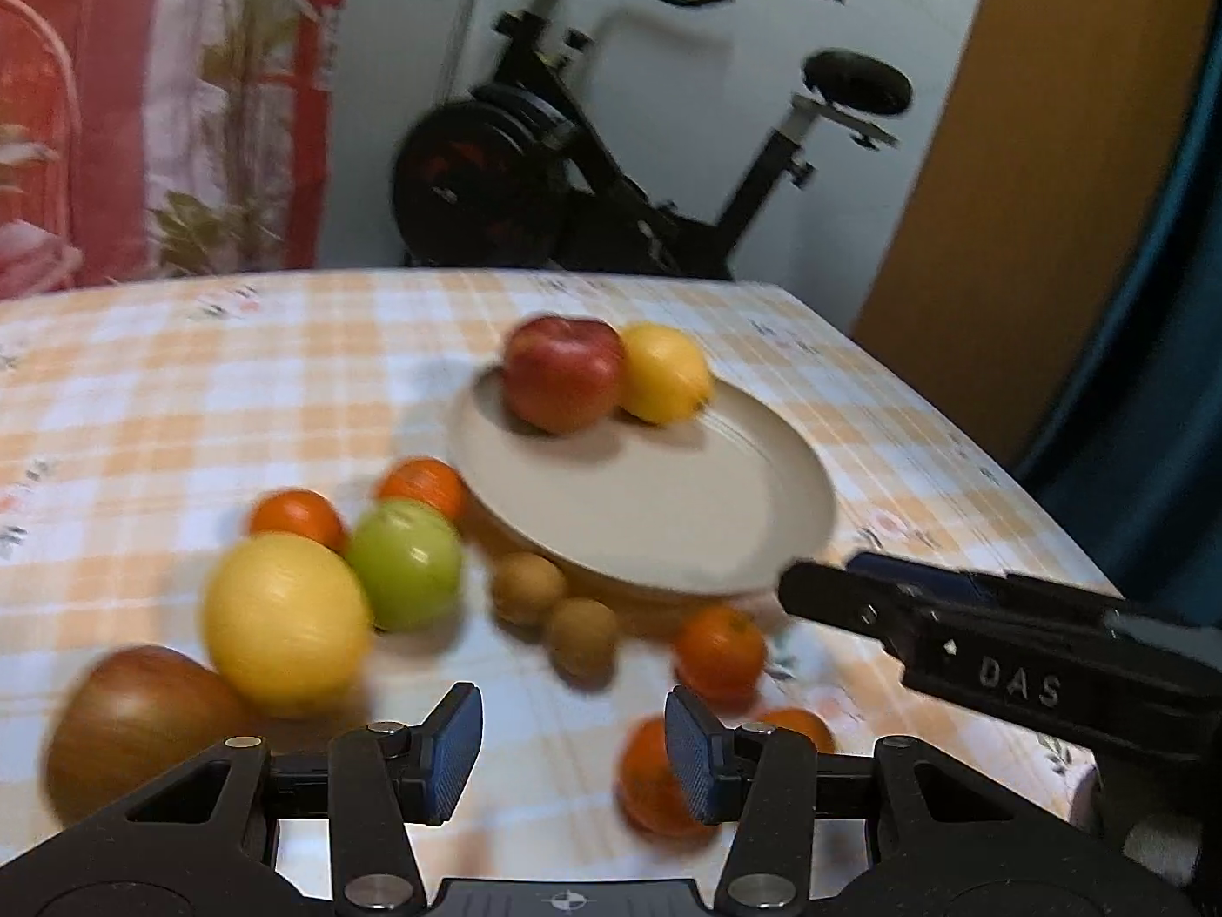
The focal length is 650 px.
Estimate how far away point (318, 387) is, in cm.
33.7
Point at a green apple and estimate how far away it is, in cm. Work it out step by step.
Position in the image: (401, 550)
Edge pixels: (382, 501), (433, 619)
Span in pixels = √((433 - 382)² + (619 - 501)²) = 129 px
True span ≈ 4.4 cm
Depth = focal length · true span / span in pixels = 650 · 4.4 / 129 = 22.2 cm
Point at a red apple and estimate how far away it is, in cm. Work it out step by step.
Position in the image: (561, 366)
Edge pixels: (503, 374), (623, 374)
Span in pixels = 623 - 503 = 120 px
True span ≈ 5.8 cm
Depth = focal length · true span / span in pixels = 650 · 5.8 / 120 = 31.4 cm
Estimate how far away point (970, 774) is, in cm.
7.8
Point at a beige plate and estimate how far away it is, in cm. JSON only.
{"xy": [701, 508], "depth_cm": 31.9}
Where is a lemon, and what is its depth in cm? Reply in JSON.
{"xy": [668, 386], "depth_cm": 33.2}
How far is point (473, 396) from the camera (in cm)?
31.7
